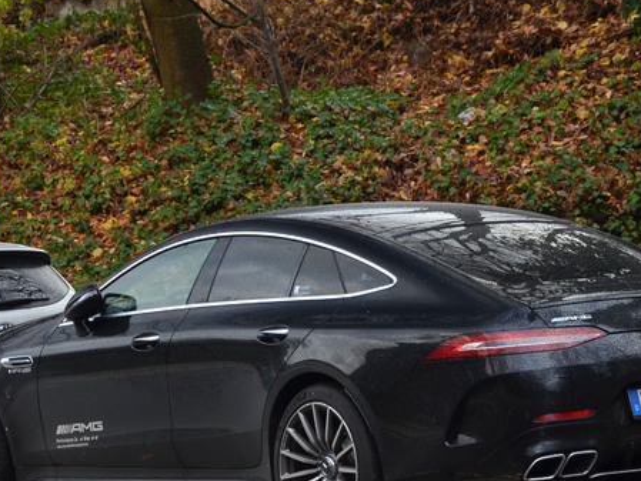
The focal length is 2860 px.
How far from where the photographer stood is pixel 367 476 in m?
12.7

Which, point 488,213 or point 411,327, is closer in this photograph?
point 411,327

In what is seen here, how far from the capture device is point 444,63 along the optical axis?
133 feet

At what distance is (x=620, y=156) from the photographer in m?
30.6

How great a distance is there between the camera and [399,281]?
1313cm

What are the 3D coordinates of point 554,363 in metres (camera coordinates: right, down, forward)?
(0.97, 0.51, 11.84)

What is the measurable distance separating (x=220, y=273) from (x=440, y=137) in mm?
19444

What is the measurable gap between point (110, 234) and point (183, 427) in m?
21.1

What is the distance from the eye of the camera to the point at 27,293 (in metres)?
20.4

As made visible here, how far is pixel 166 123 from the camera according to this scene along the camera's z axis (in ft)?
129

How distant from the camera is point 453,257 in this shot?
1320 centimetres

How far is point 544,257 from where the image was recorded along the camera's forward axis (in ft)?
43.9

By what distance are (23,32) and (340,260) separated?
4074 cm

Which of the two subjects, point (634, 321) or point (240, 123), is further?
point (240, 123)

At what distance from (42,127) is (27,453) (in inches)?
1056

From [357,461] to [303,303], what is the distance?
1.23 meters

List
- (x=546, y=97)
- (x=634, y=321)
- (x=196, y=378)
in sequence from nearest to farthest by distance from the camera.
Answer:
(x=634, y=321) < (x=196, y=378) < (x=546, y=97)

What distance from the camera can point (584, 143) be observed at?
31.4 meters

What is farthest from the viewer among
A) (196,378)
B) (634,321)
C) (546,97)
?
(546,97)

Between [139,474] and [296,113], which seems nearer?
[139,474]

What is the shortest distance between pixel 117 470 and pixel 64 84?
103ft

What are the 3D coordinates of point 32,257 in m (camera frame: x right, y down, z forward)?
(-2.10, 0.13, 20.88)

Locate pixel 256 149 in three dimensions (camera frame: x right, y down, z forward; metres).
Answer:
(-0.82, -1.17, 36.52)
